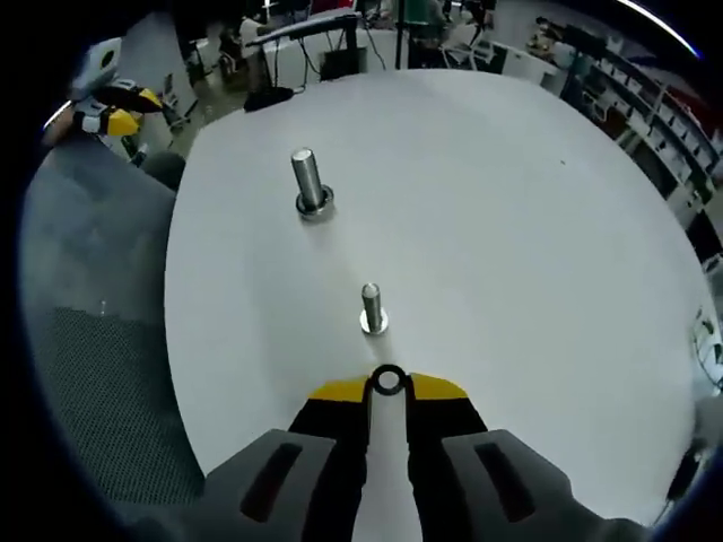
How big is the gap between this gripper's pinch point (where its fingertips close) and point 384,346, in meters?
0.04

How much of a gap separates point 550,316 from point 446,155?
0.22m

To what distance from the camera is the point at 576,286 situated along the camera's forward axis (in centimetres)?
18.3

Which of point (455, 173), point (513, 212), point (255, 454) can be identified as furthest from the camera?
point (455, 173)

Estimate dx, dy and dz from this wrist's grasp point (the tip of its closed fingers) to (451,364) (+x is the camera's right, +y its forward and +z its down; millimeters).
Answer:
(41, 29, 11)

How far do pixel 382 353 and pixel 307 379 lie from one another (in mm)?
57

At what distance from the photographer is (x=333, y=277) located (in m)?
0.19

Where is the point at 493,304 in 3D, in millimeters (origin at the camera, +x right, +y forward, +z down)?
(93, 178, 27)

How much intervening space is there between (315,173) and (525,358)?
226mm

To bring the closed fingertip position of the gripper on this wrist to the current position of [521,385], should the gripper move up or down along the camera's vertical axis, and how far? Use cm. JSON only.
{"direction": "down", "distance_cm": 3.3}

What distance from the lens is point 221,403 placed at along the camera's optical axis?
138 millimetres

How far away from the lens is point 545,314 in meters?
0.17

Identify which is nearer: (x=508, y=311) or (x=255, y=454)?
(x=255, y=454)

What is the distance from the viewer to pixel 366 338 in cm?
16.7

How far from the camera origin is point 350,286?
0.19 metres

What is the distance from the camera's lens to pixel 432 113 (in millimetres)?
331

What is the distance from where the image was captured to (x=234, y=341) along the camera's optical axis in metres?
0.16

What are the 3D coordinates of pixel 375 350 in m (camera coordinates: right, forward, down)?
(-0.002, 0.163, 0.056)

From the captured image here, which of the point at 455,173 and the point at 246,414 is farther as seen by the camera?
the point at 455,173

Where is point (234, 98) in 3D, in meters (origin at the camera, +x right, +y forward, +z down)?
(-2.248, 2.466, -2.685)

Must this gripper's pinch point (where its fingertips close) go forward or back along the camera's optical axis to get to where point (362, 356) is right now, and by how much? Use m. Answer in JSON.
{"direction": "forward", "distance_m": 0.033}

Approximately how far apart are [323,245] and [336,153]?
0.465 ft

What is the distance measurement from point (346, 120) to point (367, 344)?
1.072ft

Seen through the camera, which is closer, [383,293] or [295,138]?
[383,293]

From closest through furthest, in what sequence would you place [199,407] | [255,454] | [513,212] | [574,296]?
[255,454] → [199,407] → [574,296] → [513,212]

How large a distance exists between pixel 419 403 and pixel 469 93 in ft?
1.95

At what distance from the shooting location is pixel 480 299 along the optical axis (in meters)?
0.18
